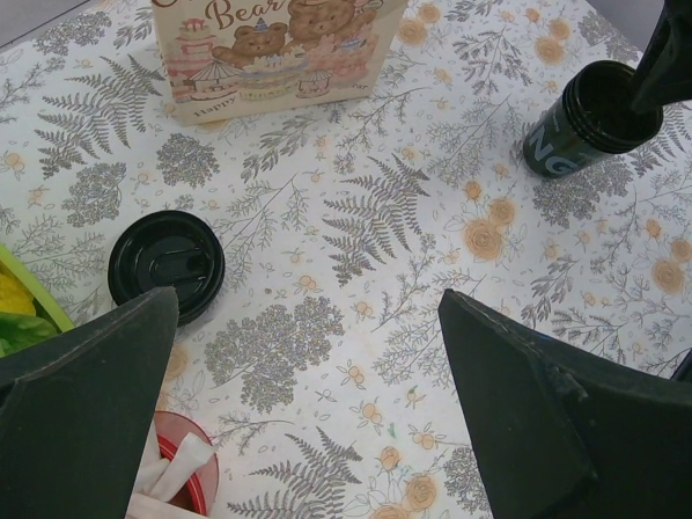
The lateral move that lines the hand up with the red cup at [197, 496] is 61 mm left.
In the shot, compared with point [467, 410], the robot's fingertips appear higher.
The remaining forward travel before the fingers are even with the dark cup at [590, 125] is 269 mm.
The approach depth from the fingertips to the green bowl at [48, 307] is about 88 mm.
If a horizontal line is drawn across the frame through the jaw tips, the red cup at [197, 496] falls below it.
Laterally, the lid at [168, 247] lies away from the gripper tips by 122 mm left.
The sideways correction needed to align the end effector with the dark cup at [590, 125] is 256 mm right.
